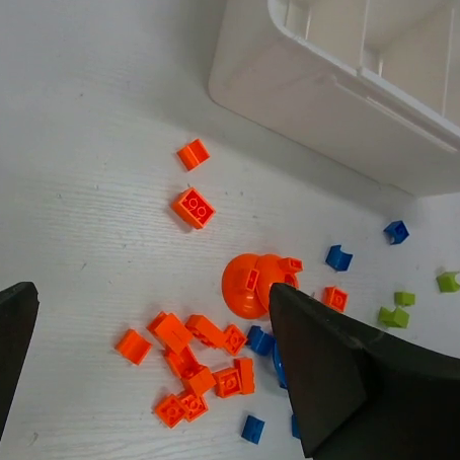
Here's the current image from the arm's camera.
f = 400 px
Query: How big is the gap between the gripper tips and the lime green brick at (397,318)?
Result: Distance is 10.4 inches.
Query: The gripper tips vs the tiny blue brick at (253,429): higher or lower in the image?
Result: The gripper tips are higher in the image.
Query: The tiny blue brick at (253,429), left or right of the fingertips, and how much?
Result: Estimate: 2.4 inches to the right.
